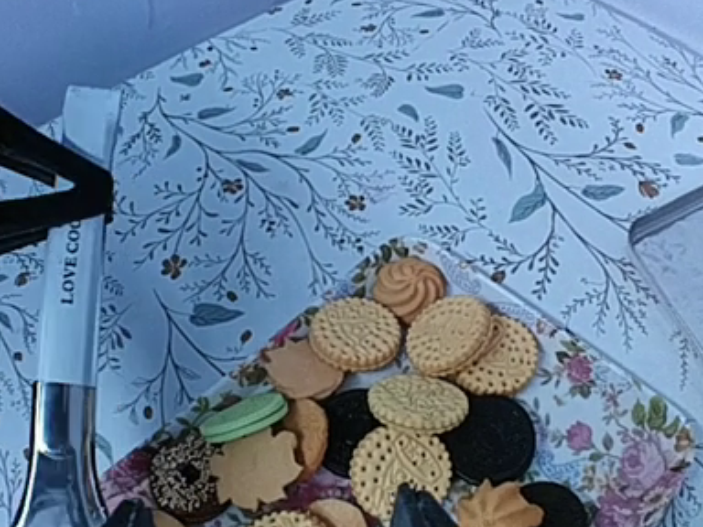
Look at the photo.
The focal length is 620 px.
1. Suppose a check flags an error unless the cookies sits right of the gripper from the camera's view. Would the check pass?
1: yes
2: no
1
2. Which side edge, right or left, could the plate @ (630, 447) reach with the shorter sideways trip?
1: left
2: right
2
